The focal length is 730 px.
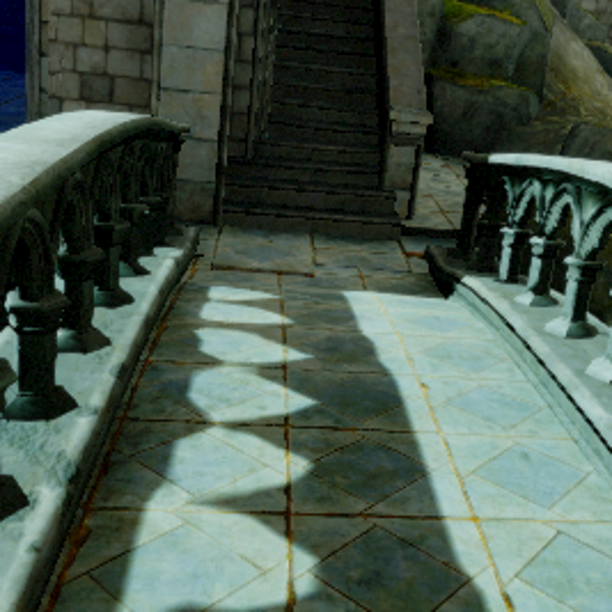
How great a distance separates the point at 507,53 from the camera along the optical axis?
13.9 m

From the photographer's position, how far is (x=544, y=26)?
14.9 m

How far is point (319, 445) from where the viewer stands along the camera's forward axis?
3.92 meters

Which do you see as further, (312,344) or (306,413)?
(312,344)

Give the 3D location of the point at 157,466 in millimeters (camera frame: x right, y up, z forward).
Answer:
(-682, -719, 3658)

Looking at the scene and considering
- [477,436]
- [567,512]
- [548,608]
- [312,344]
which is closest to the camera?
[548,608]

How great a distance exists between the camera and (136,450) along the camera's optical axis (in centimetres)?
377

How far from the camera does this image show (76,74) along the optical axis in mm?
9036

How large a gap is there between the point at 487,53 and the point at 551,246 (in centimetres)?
987

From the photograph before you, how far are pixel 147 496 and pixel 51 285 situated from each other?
102 cm

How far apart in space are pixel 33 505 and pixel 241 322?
2.72 metres

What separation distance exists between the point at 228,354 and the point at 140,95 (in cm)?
543

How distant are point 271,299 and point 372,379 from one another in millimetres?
1742

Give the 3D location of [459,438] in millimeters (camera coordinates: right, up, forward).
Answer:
(852, -698, 4099)

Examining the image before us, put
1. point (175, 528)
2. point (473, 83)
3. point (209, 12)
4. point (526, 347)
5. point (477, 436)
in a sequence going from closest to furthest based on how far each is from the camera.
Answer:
point (175, 528) → point (477, 436) → point (526, 347) → point (209, 12) → point (473, 83)

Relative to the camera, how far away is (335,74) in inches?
401

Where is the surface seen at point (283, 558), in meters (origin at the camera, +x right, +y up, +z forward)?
(-0.08, -0.99, 3.16)

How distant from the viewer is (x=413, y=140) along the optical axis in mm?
8818

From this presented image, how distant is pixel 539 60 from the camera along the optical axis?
15.0 m

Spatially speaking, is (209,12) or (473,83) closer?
(209,12)

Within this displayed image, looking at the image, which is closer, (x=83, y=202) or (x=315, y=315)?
(x=83, y=202)

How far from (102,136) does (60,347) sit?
3.91 ft

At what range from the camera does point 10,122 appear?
43.2 ft
